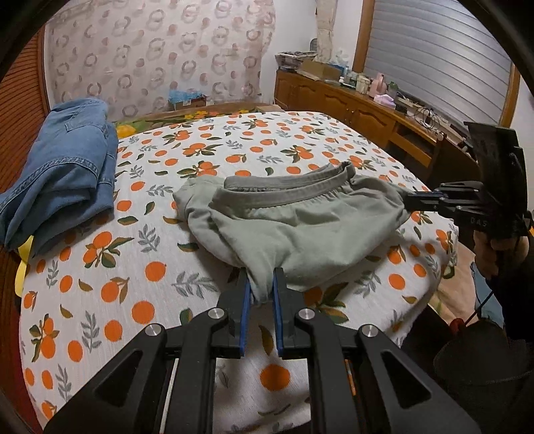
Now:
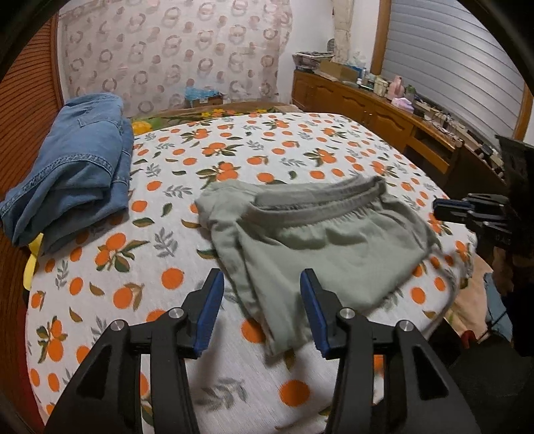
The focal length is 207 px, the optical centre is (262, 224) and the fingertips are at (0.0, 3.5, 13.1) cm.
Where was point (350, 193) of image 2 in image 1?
[319, 179]
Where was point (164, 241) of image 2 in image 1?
[147, 237]
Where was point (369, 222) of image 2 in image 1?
[341, 203]
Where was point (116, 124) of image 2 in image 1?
[101, 128]
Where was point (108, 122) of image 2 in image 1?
[94, 126]
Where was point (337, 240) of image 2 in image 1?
[308, 219]
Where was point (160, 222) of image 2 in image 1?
[143, 219]
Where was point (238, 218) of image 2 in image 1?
[210, 202]
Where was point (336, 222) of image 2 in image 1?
[306, 203]
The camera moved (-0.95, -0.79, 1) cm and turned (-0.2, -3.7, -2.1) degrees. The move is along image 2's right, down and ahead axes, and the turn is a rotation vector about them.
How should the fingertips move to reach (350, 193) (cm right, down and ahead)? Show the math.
Same point in image 1: (319, 179)
Lens distortion: too large to triangulate
Estimated depth ~ 20.1 cm
Right of the camera ~ 9.3 cm
Down from the camera ~ -3.2 cm
Offset = (right, down, depth) - fingertips = (9.3, -3.2, 20.1) - (0.0, 3.5, 13.1) = (9.3, -6.7, 7.0) cm
Between the fingers? no
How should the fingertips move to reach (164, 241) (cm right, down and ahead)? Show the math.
Same point in image 1: (147, 237)
Lens distortion: too large to triangulate
Estimated depth ~ 18.2 cm
Right of the camera ~ -9.4 cm
Down from the camera ~ 1.6 cm
Offset = (right, down, depth) - fingertips = (-9.4, 1.6, 18.2) - (0.0, 3.5, 13.1) = (-9.4, -1.9, 5.1) cm
Between the fingers? no
